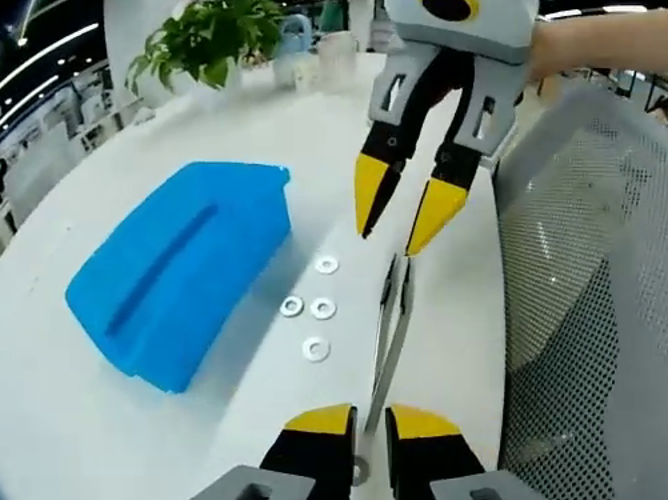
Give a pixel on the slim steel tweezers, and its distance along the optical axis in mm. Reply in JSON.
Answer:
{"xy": [387, 320], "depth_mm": 165}

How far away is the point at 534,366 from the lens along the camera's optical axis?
0.134 meters

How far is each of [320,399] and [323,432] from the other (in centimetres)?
5.6

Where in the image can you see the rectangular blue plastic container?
(198, 256)

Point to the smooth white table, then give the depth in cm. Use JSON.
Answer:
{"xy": [251, 148], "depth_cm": 37.1}

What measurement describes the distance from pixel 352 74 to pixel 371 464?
2.157 ft

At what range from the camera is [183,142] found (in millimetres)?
453

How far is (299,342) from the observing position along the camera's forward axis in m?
0.160

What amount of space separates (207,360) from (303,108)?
476mm

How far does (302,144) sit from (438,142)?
0.602 feet

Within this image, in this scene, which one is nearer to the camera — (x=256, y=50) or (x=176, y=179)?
(x=176, y=179)

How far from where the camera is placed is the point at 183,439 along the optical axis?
0.389 feet

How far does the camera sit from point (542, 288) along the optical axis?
16.2cm

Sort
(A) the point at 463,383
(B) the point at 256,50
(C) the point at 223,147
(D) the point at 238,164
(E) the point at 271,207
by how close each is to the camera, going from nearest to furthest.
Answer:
1. (A) the point at 463,383
2. (E) the point at 271,207
3. (D) the point at 238,164
4. (C) the point at 223,147
5. (B) the point at 256,50

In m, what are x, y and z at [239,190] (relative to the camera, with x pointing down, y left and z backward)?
(-0.053, 0.084, -0.234)

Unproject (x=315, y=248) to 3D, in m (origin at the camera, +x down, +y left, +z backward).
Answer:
(-0.001, 0.014, -0.215)

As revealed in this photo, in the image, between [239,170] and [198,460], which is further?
[239,170]

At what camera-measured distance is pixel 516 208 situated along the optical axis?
0.739 ft

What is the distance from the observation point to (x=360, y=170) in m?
0.160

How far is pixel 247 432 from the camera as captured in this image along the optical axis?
0.123 m
